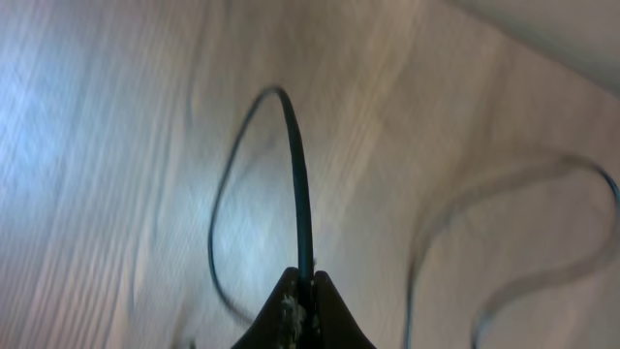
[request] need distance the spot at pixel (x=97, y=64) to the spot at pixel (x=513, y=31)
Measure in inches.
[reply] About 15 inches.
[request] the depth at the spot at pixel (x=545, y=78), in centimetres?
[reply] About 34 centimetres from the camera.
